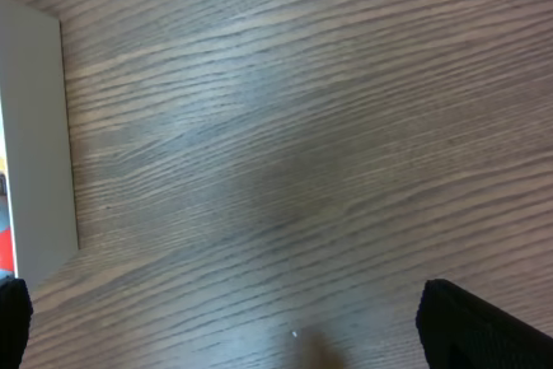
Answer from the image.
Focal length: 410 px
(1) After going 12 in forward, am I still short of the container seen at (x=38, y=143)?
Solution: nope
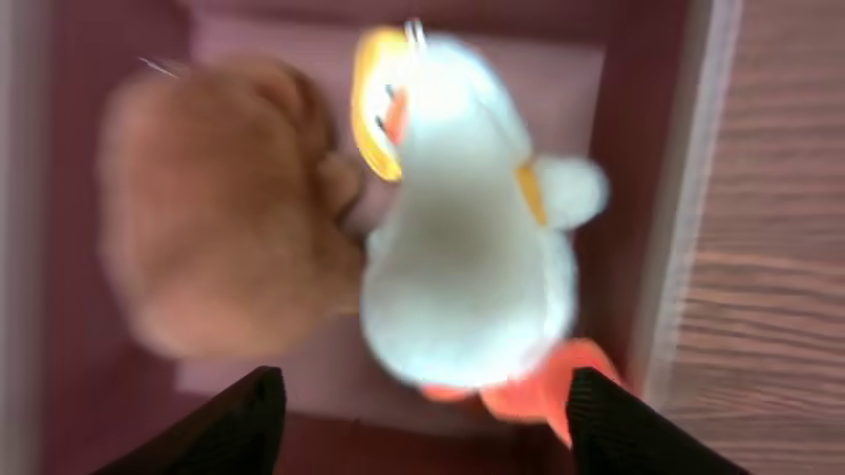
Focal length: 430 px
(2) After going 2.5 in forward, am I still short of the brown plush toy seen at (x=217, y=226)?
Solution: nope
